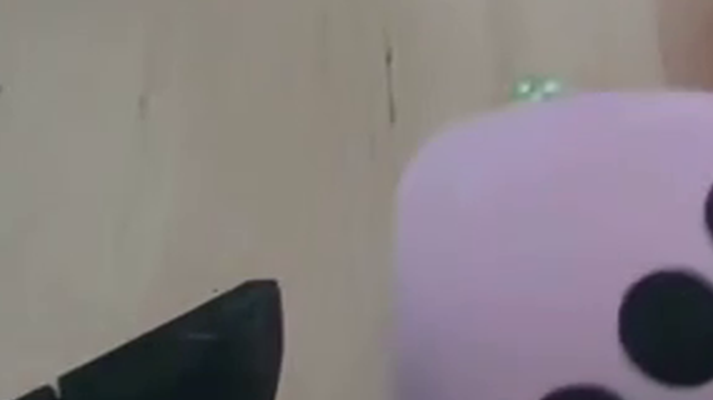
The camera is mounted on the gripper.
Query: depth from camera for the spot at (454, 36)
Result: Around 219 millimetres.
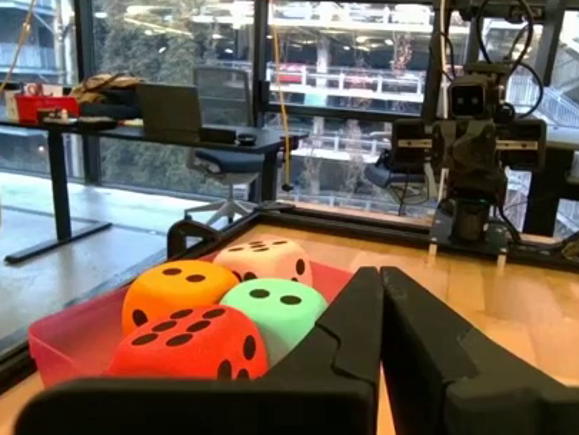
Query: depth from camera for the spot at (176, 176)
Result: Around 3211 millimetres.
